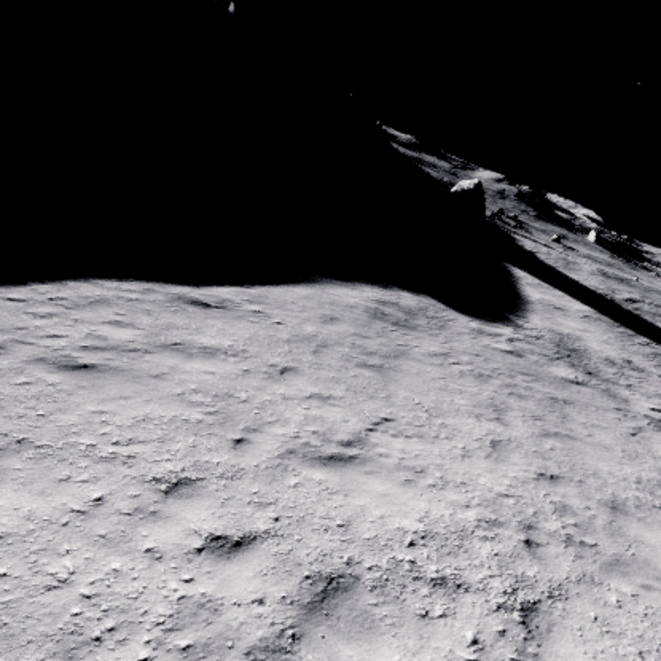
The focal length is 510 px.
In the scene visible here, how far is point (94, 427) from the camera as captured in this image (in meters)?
6.82

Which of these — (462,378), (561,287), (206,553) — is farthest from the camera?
(561,287)

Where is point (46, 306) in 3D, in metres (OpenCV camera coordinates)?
(-5.31, -0.44, 9.70)

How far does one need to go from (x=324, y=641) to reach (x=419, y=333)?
11157 millimetres

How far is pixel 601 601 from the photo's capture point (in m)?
6.01

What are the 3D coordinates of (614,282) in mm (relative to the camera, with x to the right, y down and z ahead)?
(23101, -3843, 40851)

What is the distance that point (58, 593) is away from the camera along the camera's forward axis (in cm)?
445

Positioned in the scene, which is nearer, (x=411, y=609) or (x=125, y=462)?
(x=411, y=609)

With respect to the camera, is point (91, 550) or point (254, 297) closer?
point (91, 550)

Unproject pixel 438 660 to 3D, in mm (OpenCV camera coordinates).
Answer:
(1000, 3029, 4673)

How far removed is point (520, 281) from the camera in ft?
108

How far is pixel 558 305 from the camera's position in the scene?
30.0m

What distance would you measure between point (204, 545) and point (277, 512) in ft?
3.36

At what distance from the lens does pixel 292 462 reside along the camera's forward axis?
714 cm

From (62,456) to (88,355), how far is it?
2651 millimetres

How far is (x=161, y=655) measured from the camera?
414 centimetres

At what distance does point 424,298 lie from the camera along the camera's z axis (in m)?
20.3

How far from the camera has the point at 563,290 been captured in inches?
1334

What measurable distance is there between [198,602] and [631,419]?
43.6ft

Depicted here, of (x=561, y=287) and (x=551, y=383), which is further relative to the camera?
(x=561, y=287)

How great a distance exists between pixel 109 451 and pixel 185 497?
4.15 feet

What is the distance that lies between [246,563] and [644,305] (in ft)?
128

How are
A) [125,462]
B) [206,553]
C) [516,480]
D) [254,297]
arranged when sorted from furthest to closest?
[254,297], [516,480], [125,462], [206,553]
